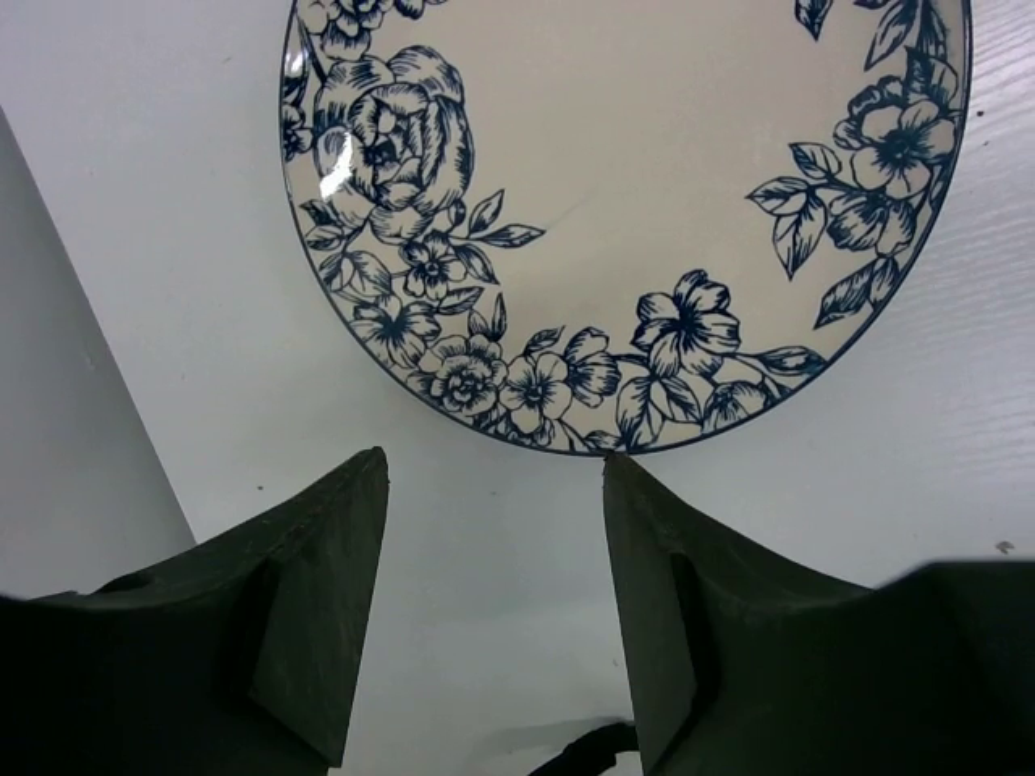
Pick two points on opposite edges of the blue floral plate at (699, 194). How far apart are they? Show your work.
Physical size ≈ 20.8 cm
Opposite edges: (298, 227), (930, 227)
Size in the image = 930 − 298 = 632 px
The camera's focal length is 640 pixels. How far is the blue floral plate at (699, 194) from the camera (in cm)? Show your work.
Depth = focal length × physical size ÷ size in the image = 640 × 20.8 ÷ 632 = 21.1 cm
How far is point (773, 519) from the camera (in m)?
0.230
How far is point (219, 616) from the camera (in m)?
0.067
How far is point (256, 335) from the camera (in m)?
0.281
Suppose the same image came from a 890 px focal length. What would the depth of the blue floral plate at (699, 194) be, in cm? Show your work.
Depth = focal length × physical size ÷ size in the image = 890 × 20.8 ÷ 632 = 29.3 cm
